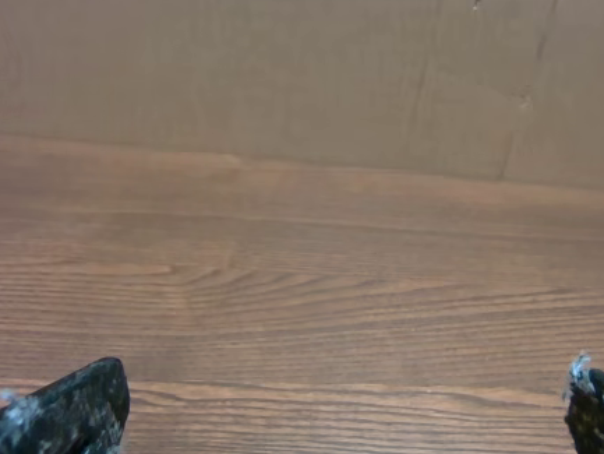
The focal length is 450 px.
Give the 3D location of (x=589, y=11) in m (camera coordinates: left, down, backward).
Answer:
(-0.355, -0.266, -0.518)

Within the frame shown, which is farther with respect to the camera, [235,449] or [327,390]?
[327,390]

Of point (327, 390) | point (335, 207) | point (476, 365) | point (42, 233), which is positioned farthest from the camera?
point (335, 207)

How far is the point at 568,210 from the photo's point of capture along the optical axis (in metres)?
0.56

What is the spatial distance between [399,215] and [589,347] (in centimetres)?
23.2

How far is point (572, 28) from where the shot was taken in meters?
0.53

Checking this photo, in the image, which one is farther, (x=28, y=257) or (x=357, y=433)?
(x=28, y=257)

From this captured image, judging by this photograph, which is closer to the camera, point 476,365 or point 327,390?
point 327,390

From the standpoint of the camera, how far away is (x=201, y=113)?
1.947 feet

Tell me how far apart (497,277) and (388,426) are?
8.20 inches

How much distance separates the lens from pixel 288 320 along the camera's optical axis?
1.155 feet

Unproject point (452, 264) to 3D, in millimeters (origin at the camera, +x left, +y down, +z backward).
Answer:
(-148, 37, -430)

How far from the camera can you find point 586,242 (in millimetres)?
488

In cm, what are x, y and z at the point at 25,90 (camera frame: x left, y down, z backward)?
(33.0, -16.5, -58.4)

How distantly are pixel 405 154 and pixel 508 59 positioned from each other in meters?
0.18

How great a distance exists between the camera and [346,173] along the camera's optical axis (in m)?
0.59

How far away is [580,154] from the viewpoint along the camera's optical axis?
1.989 ft

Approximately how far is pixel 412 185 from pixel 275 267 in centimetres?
25.4

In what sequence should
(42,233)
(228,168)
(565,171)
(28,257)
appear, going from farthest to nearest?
(565,171) → (228,168) → (42,233) → (28,257)

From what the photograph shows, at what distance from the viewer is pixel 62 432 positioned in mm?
80

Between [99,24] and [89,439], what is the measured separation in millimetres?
564

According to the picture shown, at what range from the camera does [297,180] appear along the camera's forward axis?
563mm

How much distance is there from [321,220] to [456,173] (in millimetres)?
250
